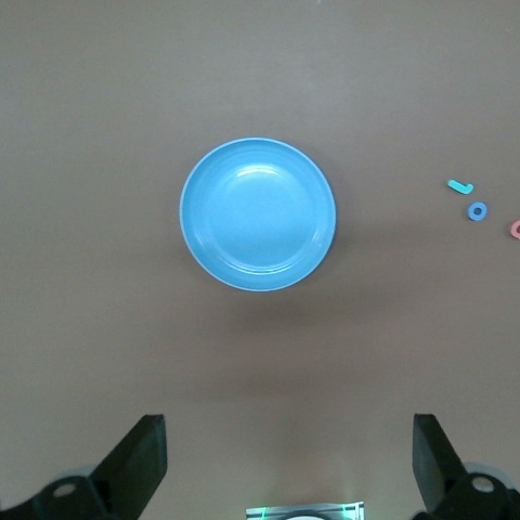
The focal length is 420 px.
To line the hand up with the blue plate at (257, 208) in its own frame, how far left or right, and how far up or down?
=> 2.7 in to the left / 4.0 in up
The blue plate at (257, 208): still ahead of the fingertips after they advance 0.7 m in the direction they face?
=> no
